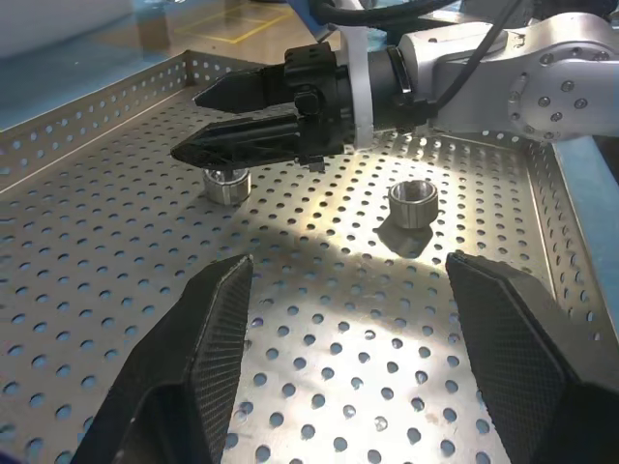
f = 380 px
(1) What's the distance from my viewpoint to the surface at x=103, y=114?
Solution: 0.348 meters
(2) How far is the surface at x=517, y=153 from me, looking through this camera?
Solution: 0.372 meters
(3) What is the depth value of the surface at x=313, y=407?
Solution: 0.178 meters
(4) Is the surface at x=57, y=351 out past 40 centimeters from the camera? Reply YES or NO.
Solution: NO
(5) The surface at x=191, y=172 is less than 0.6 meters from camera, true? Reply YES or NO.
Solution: YES
